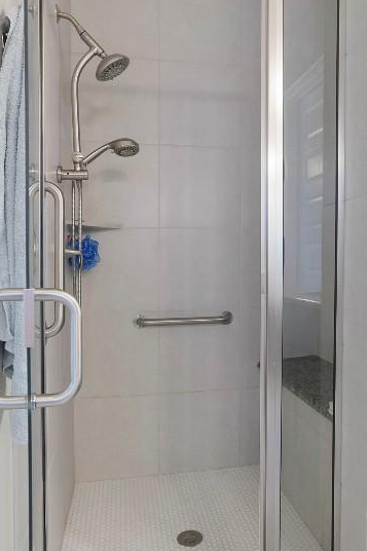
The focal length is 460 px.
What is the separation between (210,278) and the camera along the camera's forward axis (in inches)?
85.6

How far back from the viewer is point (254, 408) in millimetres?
2213

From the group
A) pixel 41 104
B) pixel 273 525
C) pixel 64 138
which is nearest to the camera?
pixel 41 104

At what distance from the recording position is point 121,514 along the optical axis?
73.7 inches

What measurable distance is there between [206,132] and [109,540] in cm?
172

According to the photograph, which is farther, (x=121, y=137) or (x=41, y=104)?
(x=121, y=137)

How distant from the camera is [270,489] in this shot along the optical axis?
1.35 metres

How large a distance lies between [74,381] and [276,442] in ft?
2.76

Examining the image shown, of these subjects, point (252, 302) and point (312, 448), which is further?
point (252, 302)

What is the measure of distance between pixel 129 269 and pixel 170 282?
195mm

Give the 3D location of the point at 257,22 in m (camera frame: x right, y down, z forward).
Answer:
(0.34, -1.16, 2.13)

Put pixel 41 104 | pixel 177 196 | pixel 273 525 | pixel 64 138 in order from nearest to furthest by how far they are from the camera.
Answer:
1. pixel 41 104
2. pixel 273 525
3. pixel 64 138
4. pixel 177 196

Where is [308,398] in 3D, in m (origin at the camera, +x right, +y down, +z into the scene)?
(0.38, 0.38, 1.39)

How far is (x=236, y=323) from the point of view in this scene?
2.19m

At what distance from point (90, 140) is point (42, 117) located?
1.05 metres

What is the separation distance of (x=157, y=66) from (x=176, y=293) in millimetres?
1016

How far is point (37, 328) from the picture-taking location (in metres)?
0.71

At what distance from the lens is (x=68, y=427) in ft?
6.41

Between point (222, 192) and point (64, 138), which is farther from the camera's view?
point (222, 192)

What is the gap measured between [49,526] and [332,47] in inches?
63.0

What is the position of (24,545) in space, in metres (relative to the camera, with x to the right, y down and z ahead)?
(-0.36, 0.62, 1.07)

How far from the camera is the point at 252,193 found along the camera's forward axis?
2164 millimetres

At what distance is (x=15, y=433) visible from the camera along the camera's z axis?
930 mm
